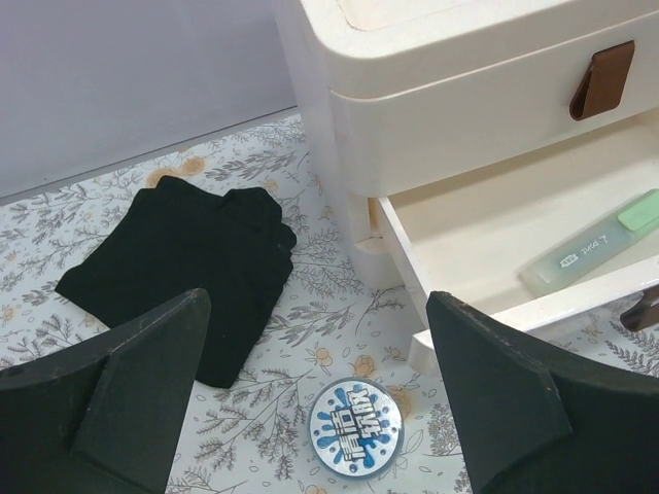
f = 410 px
[request] In a per-half count of items, which half's total, right or left, does the brown drawer handle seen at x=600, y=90 add to?
[reply] right
[request] If an object sitting exactly at the photo's centre swapped places with the brown drawer handle, which way would the brown drawer handle move, left or right?
[reply] left
